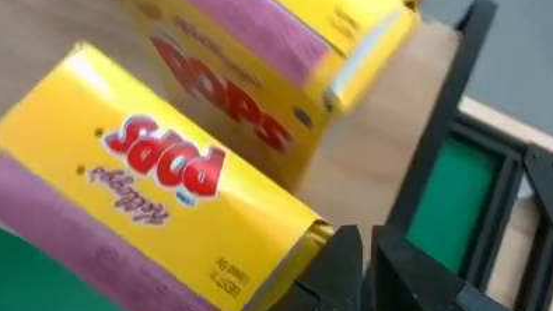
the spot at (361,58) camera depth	0.104 metres
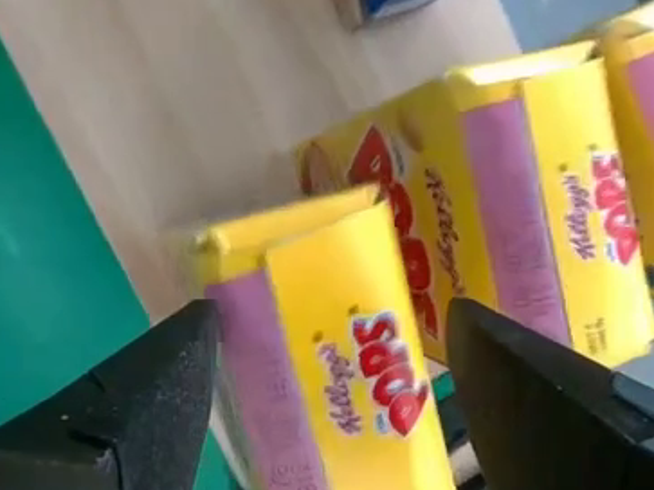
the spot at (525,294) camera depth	0.127 metres
